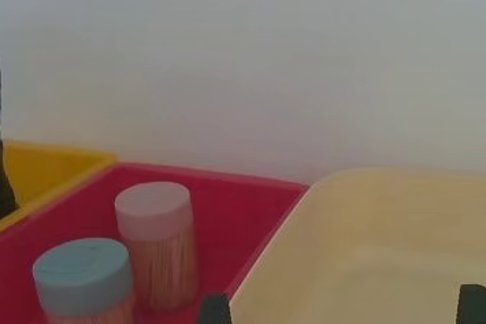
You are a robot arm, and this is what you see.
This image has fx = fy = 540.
A grasp on the pale pink lid seen at column 154, row 211 requires a jaw opening of about 5 centimetres.
The distance from the camera to the pale pink lid seen at column 154, row 211 is 35 centimetres.
The estimated depth of the blue lid seen at column 84, row 275 from the camera is 28 centimetres.
A straight line from the pale pink lid seen at column 154, row 211 to the blue lid seen at column 84, row 275 would be 8 centimetres long.
